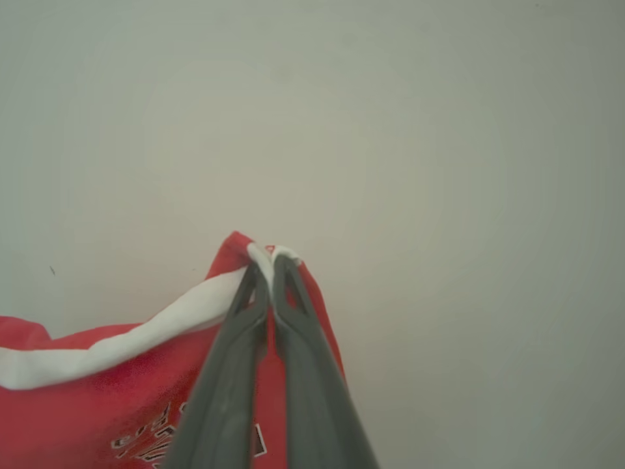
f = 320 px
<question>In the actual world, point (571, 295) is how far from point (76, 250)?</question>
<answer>roughly 38.3 centimeters</answer>
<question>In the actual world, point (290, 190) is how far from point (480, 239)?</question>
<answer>roughly 14.5 centimeters</answer>
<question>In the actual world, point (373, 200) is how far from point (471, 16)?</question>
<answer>roughly 12.5 centimeters</answer>
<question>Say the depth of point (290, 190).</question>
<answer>roughly 24.8 centimeters</answer>
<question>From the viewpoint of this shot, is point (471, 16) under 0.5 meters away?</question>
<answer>yes</answer>
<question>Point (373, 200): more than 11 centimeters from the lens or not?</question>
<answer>yes</answer>
